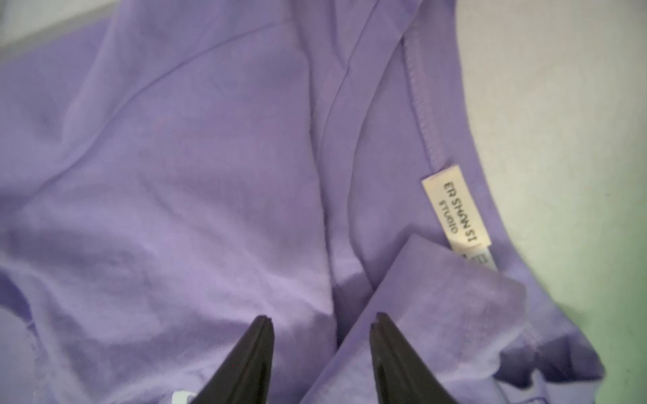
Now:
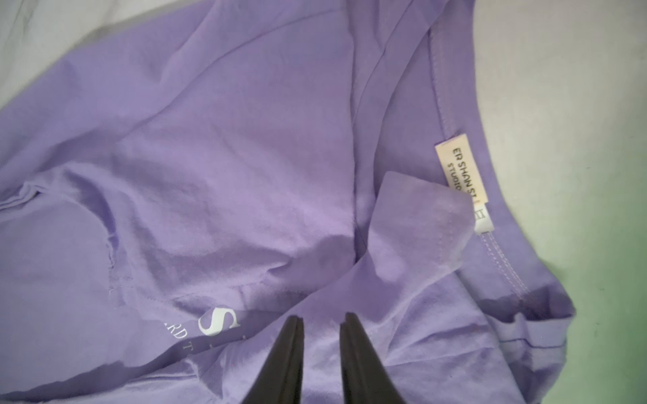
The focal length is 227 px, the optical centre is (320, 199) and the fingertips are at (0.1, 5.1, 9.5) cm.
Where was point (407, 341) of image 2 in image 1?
out of view
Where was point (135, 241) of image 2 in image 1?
[54, 336]
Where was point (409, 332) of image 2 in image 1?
out of view
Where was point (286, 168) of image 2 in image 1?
[240, 224]
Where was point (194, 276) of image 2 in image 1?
[135, 371]
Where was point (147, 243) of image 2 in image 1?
[70, 335]
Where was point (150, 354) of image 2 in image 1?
out of view
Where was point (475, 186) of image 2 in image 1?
[474, 227]
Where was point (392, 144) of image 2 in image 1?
[369, 182]
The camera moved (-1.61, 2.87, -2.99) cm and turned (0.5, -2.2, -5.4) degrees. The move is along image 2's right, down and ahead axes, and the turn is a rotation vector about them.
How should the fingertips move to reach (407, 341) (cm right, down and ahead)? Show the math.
Match in image 1: out of view, so can't triangulate
Depth by eye ≈ 15.0 cm
Right of the camera ≈ 5.8 cm
Down from the camera ≈ 8.8 cm
From the fingertips = (right, down, depth) − fingertips = (5.8, 8.8, 15.0) − (0.1, 5.1, 9.5) = (5.7, 3.7, 5.5) cm
Between the fingers? no
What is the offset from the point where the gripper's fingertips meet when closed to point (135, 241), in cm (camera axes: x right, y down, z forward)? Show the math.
Match in image 1: (54, 336)
Lens distortion: small
Without the rotation = (54, 336) rotated by (-0.5, 2.2, 5.4) degrees = (62, 308)
Disparity in x = 62 − 135 = -73 px
Pixels from centre = 62 − 320 = -258 px
Depth = (focal length × move right − pixels from centre × move ahead) ÷ disparity = (227 × (-1.61) − (-258) × (-2.99)) ÷ (-73) = (-365.47 − 771.42) ÷ (-73) = -1136.89 ÷ (-73) = 15.6 cm
Right of the camera ≈ -12.7 cm
Down from the camera ≈ 2.7 cm
From the fingertips = (right, down, depth) − fingertips = (-12.7, 2.7, 15.6) − (0.1, 5.1, 9.5) = (-12.8, -2.4, 6.1) cm
Between the fingers? no
